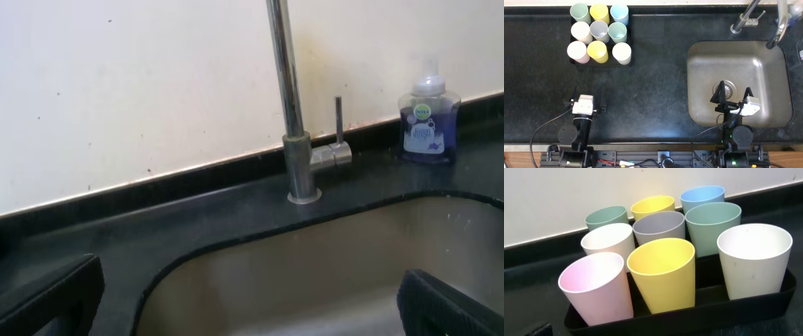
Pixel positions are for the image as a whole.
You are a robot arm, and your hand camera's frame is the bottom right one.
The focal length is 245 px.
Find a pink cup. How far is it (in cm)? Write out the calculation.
Pixel: (598, 288)
Opposite edges: (565, 295), (628, 282)
Apparent span = sqrt((628 - 565)**2 + (295 - 282)**2) = 64 px
Real span ~ 6.8 cm
Distance from the camera = focal length * real span / apparent span = 245 * 6.8 / 64 = 26.0 cm
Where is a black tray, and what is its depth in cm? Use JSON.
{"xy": [685, 322], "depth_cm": 27.2}
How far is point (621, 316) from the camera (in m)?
0.281
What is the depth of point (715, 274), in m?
0.335
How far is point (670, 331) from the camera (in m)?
0.280
